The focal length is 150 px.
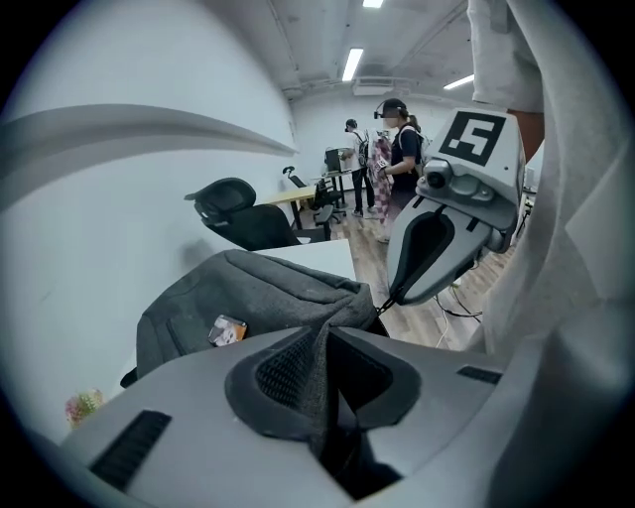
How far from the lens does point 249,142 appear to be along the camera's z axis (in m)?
1.387

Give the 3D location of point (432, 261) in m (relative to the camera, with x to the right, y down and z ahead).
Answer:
(0.097, 0.007, 0.112)

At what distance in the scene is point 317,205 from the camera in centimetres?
251.0

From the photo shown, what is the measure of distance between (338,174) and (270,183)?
1374 millimetres

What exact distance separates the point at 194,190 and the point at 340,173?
2546mm

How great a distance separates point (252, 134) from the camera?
1.251 metres

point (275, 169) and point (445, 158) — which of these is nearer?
point (445, 158)

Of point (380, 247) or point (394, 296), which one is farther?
point (380, 247)

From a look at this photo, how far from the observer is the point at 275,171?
7.149 feet

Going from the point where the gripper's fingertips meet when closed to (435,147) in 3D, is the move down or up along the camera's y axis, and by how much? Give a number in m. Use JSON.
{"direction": "up", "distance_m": 0.158}

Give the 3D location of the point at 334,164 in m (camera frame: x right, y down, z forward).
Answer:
(0.300, -1.776, 2.718)

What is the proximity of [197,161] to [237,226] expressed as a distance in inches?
25.37

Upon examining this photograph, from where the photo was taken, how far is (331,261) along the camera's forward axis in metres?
0.406

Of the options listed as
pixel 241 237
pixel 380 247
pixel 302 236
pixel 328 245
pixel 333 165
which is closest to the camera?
pixel 328 245

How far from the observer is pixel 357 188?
102.09 inches

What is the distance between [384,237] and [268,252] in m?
1.750

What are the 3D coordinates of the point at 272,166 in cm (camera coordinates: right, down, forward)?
(-73.2, -135.2, 207.4)

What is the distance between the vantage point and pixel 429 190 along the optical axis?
125mm

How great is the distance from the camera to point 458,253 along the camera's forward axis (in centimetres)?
9.6

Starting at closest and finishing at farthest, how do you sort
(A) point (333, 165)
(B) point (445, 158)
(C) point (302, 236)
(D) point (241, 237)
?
(B) point (445, 158) < (D) point (241, 237) < (C) point (302, 236) < (A) point (333, 165)

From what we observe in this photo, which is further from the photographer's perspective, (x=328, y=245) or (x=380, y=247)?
(x=380, y=247)

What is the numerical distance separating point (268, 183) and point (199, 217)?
4.408 feet

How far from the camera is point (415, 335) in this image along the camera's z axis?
29.27 inches

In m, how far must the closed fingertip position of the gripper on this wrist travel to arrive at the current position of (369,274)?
1.366

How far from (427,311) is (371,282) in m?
0.526

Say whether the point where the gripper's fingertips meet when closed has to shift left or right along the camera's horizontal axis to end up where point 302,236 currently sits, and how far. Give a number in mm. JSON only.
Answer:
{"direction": "left", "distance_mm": 161}

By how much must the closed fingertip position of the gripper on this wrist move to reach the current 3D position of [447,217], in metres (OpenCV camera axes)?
(0.110, -0.086, 0.002)
